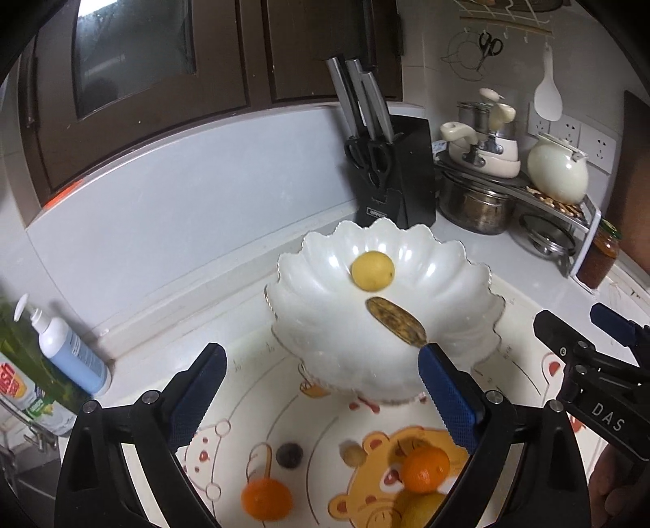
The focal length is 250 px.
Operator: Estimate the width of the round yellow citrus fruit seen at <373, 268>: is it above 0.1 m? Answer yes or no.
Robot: No.
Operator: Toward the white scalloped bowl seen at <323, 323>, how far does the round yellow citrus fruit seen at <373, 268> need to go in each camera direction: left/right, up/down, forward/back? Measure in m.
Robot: Left 0.069 m, then down 0.071 m, then back 0.027 m.
